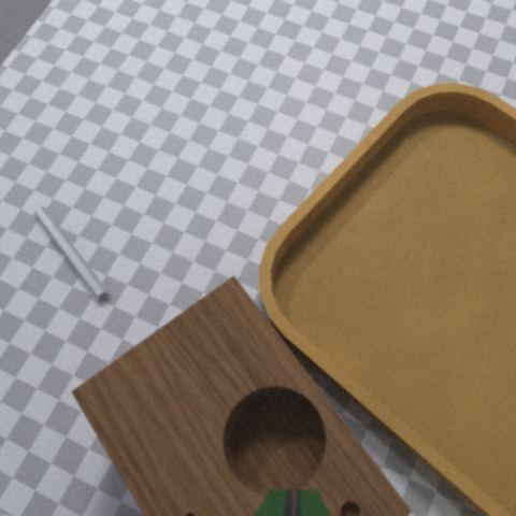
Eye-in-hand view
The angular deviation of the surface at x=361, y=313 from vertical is 90°.
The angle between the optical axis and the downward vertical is 20°.
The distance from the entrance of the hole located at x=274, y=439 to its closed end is 0.022 m.
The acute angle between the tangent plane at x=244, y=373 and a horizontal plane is 0°.
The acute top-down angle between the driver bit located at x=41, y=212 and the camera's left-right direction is 51°.
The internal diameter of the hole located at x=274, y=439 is 0.038 m.
